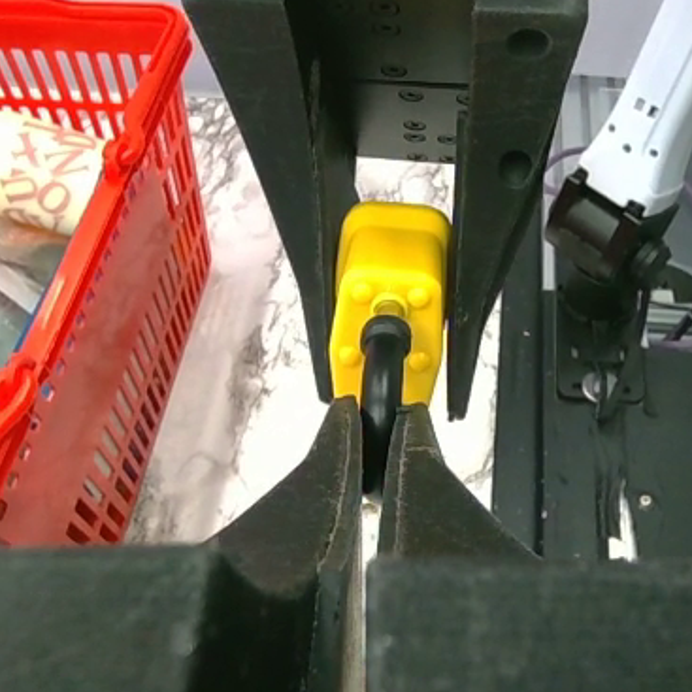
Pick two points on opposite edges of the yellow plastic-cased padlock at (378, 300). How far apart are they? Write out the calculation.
Actual size ≈ 2.4 cm
Opposite edges: (337, 297), (441, 306)
Size in the image = √((441 - 337)² + (306 - 297)²) = 104 px
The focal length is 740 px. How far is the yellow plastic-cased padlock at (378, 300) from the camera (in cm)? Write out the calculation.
Distance from the camera = focal length · actual size / size in the image = 740 · 2.4 / 104 = 17.1 cm
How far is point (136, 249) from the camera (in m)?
0.483
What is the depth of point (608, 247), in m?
0.526
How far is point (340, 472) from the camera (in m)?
0.105
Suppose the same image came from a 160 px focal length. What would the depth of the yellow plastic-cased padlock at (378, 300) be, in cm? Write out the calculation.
Distance from the camera = focal length · actual size / size in the image = 160 · 2.4 / 104 = 3.7 cm
